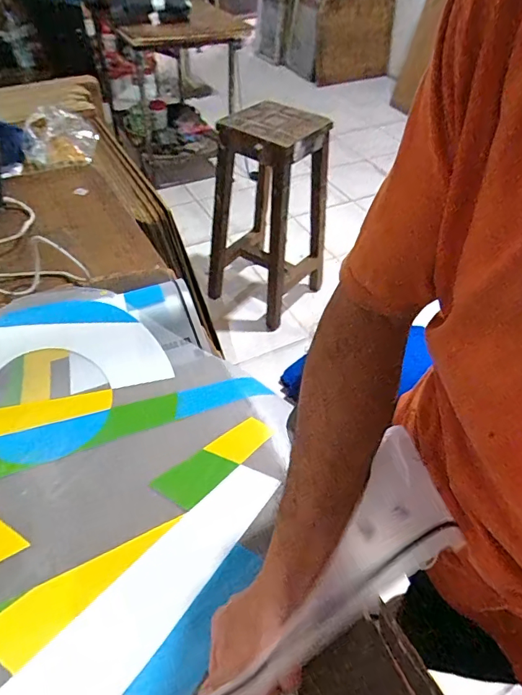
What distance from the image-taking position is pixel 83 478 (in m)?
0.548

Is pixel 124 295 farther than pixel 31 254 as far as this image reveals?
No

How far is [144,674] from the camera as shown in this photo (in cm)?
40.9

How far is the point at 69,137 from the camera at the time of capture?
1.074 m

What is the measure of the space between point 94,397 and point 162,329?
5.58 inches

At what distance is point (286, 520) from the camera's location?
0.360 meters

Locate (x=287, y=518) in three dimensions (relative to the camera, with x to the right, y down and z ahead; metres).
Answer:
(0.021, 0.139, 0.360)

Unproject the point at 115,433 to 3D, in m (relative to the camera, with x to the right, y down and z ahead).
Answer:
(-0.193, 0.113, 0.585)

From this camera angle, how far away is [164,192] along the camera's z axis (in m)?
2.591

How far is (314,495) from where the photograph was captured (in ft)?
1.201

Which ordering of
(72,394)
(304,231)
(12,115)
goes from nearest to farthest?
(72,394), (12,115), (304,231)

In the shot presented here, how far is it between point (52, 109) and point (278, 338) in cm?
109.3

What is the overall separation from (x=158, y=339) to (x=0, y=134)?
2.269 ft

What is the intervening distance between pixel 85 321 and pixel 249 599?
473 millimetres

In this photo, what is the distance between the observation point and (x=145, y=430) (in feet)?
1.937

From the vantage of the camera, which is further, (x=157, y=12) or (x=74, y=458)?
(x=157, y=12)

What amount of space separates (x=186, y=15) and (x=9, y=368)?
7.271ft

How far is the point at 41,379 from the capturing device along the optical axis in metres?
0.643

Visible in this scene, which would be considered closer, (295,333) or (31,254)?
(31,254)

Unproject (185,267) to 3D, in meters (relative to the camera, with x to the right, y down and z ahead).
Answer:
(-0.180, -0.189, 1.051)

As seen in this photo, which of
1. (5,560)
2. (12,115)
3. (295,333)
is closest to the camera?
(5,560)

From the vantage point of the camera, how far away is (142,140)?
2.503m

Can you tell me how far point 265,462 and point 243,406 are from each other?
0.091 metres
